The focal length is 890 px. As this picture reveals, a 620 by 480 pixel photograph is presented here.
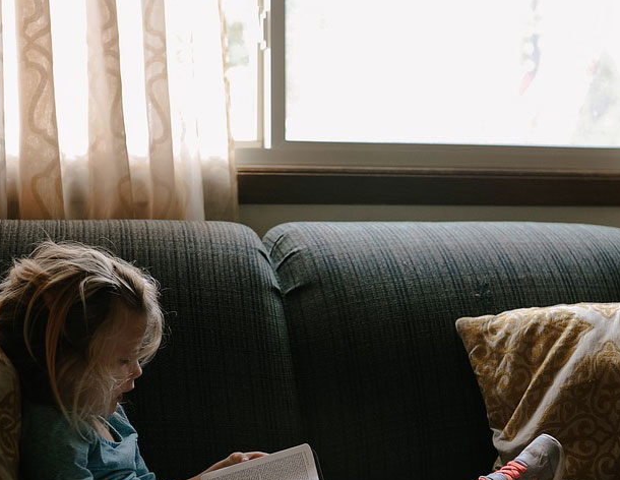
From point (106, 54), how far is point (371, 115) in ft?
2.52

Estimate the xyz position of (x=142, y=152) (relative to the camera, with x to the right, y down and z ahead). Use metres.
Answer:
(-0.38, -0.20, 2.03)

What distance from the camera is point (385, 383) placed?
5.54ft

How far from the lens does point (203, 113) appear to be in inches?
81.4

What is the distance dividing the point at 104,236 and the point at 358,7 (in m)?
1.05

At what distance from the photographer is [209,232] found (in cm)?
179

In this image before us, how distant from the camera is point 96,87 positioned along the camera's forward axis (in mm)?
1958

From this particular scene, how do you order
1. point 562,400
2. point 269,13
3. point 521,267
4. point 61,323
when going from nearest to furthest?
point 61,323, point 562,400, point 521,267, point 269,13

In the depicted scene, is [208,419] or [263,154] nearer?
[208,419]

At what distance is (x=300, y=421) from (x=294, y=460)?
0.81ft

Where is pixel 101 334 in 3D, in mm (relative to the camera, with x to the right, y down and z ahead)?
(-300, 135, 1286)

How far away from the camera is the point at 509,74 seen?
8.15 ft

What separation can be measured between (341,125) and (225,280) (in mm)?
822

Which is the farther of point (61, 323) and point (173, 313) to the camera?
point (173, 313)

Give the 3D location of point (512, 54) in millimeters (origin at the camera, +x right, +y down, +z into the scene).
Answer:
(562, -513, 2484)

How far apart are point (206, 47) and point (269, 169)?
1.10ft

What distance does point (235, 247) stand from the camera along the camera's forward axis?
5.81 feet

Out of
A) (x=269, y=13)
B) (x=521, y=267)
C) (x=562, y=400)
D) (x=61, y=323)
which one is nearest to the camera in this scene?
(x=61, y=323)

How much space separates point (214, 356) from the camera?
162cm

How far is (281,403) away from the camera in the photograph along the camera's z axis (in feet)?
5.37

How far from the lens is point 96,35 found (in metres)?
1.96

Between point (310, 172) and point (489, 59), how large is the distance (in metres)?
0.64

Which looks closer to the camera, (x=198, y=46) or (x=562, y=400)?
(x=562, y=400)
